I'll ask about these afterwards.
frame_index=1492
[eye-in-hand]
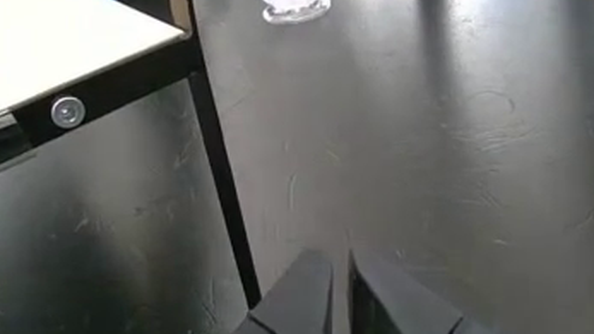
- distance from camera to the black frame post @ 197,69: 142 mm
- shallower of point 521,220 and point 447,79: Point 521,220
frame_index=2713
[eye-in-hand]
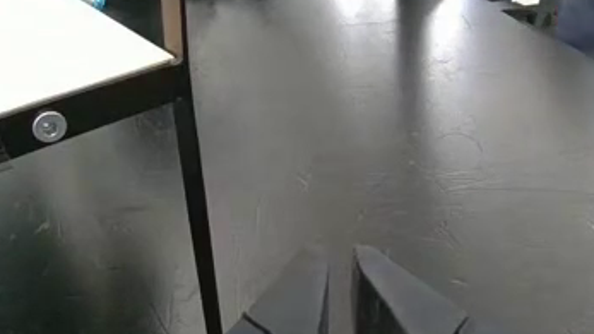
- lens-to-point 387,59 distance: 480 mm
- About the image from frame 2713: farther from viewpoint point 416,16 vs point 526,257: Point 416,16
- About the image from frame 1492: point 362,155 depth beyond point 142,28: 185 mm
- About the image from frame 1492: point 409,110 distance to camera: 361 mm
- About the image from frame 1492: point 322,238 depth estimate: 278 mm
